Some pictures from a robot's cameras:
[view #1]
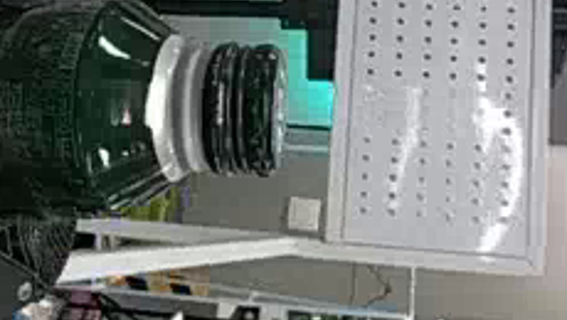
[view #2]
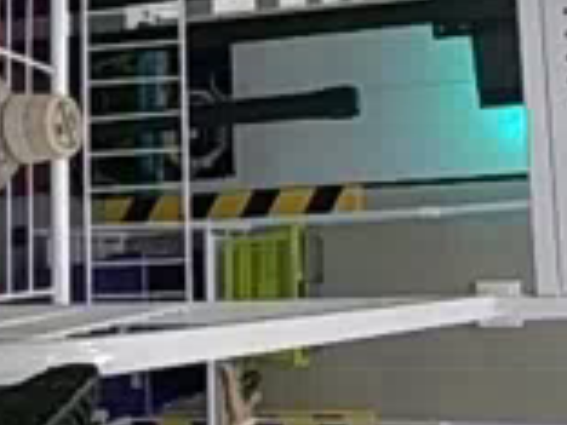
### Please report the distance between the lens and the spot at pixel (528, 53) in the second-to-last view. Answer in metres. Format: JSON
{"result_m": 0.482}

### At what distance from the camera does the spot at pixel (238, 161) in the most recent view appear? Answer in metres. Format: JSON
{"result_m": 2.396}

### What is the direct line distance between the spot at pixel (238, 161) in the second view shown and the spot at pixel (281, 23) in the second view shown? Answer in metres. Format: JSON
{"result_m": 0.907}

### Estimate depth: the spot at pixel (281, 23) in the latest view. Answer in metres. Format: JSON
{"result_m": 1.524}

